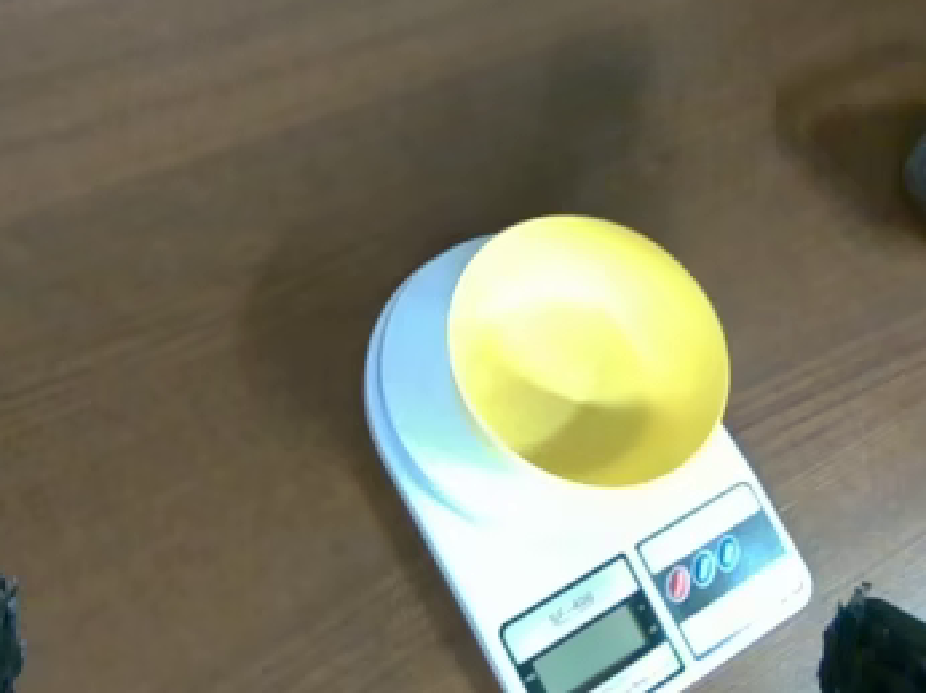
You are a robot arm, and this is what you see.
Which direction, left or right, would a camera pan that heads toward the white scale at pixel column 622, row 584? -> right
If the robot turned its wrist camera as little as possible so that the white scale at pixel column 622, row 584 ended up dead centre, would it turn left or right? -> right
